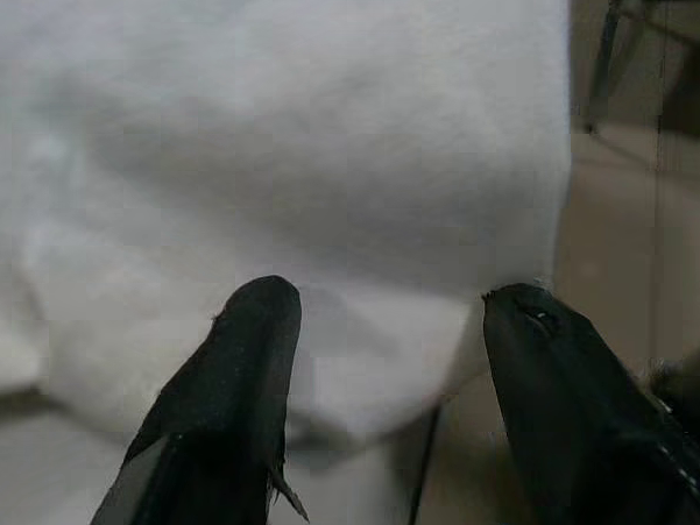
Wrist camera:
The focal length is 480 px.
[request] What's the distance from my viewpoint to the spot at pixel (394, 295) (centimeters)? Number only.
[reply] 11.3
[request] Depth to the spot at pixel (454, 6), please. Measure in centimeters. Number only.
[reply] 9.1
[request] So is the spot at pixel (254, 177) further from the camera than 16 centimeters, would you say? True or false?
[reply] False.
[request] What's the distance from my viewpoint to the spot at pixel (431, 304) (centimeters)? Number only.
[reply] 11.2
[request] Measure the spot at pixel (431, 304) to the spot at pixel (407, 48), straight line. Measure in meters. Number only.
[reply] 0.056
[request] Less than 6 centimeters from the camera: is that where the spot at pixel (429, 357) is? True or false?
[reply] False.
